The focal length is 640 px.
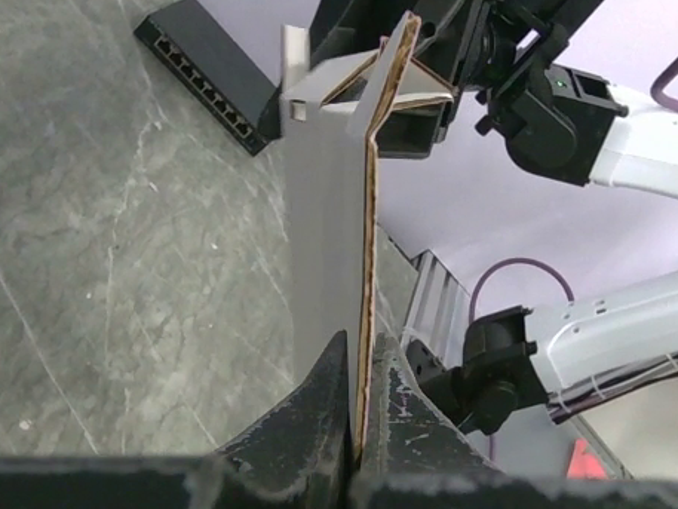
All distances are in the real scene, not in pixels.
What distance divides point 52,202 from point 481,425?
1.259ft

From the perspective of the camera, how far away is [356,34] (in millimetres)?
319

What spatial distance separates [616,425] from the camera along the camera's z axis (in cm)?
107.4

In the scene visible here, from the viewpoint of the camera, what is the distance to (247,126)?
0.65 metres

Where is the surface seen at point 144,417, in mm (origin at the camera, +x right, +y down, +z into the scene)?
(-121, 103, 412)

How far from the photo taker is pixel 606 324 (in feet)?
1.64

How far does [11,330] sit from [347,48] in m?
0.25

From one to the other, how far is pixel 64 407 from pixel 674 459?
110.8 cm

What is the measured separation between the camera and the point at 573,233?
2.622ft

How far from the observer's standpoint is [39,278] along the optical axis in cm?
41.1

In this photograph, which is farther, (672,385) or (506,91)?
(672,385)

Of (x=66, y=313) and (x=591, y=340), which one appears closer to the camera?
(x=66, y=313)

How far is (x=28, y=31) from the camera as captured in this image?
0.52 meters

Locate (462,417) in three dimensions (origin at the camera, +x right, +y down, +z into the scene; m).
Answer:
(0.111, 0.145, 0.561)

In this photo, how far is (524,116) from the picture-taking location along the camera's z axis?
0.39 metres

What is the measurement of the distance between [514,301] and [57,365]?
0.63 m

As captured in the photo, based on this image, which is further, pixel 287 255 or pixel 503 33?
pixel 287 255
